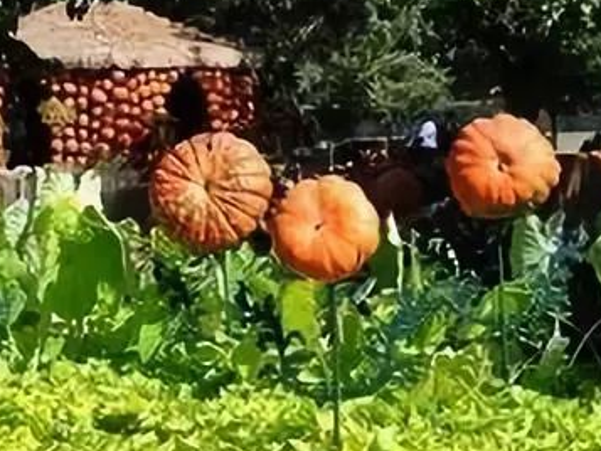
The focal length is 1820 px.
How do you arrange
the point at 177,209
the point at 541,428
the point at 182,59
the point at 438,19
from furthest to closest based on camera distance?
the point at 182,59
the point at 438,19
the point at 177,209
the point at 541,428

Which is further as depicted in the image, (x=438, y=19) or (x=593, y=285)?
(x=438, y=19)

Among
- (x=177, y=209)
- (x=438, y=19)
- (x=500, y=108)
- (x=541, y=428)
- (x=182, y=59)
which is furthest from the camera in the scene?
(x=500, y=108)

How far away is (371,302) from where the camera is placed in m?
5.14

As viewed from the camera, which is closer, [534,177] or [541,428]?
[541,428]

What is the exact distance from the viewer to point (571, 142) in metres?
26.7

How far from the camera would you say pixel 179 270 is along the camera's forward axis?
5.51m

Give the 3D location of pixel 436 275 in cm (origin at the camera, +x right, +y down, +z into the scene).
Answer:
(41, 15, 549)

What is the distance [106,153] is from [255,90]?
196 centimetres

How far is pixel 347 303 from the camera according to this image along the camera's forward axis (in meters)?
5.02

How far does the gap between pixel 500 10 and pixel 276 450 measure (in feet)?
22.5

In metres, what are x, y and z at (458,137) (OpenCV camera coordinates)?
(0.40, -0.23, 4.68)

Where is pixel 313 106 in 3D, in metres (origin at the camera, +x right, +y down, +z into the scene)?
(0.20, -1.77, 27.10)

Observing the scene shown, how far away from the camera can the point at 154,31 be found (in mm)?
17277

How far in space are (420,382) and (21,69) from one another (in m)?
12.0

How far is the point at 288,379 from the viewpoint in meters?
4.66

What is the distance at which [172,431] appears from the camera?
3.88 meters

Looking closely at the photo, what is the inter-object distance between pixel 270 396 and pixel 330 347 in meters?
0.21

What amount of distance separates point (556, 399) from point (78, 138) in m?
12.2

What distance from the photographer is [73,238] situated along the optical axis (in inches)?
206

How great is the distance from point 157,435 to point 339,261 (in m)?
0.57

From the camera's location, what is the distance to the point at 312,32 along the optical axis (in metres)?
24.1

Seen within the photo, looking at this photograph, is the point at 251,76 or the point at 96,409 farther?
the point at 251,76
